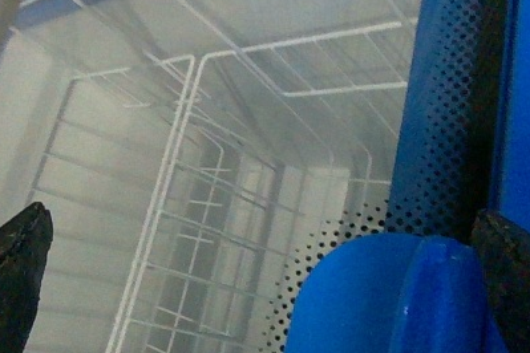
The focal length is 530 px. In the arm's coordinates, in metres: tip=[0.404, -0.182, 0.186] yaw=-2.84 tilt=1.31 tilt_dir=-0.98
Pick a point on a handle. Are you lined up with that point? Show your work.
Handle: pixel (387, 332)
Going straight down, the gripper lands at: (335, 261)
Offset right in the image ≈ 0.009 m
Offset up in the image ≈ -0.018 m
Image right, in the arm's axes = (cos(yaw), sin(yaw)) = (cos(-2.84), sin(-2.84)) = (-0.955, -0.297)
Image up, in the arm's axes = (-sin(yaw), cos(yaw)) = (0.297, -0.955)
Move = offset right · image right + offset up · image up = 0.009 · (-0.955, -0.297) + (-0.018) · (0.297, -0.955) = (-0.014, 0.015) m
Target = tip + move = (0.404, -0.182) + (-0.014, 0.015) = (0.390, -0.167) m
Distance to move = √((-0.014)² + 0.015²) = 0.021 m
Lined up (within 0.02 m)? 0.021 ≥ 0.02, so no
